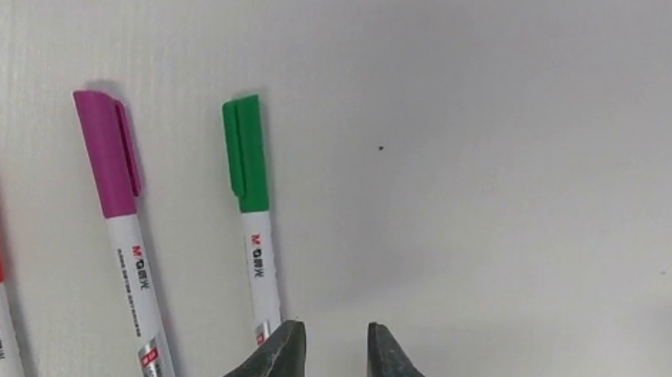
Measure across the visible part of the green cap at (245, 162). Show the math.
Real size ≈ 3.9 cm
Edges: (239, 98), (251, 211)
Size in pixels = √((251 - 239)² + (211 - 98)²) = 114 px
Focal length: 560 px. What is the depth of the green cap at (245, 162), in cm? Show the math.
Depth = focal length × real size / size in pixels = 560 × 3.9 / 114 = 19.2 cm
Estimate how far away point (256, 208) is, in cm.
20.0
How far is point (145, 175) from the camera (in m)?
0.195
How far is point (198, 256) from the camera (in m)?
0.202
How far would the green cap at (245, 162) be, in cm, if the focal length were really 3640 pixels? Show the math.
Depth = focal length × real size / size in pixels = 3640 × 3.9 / 114 = 124.5 cm
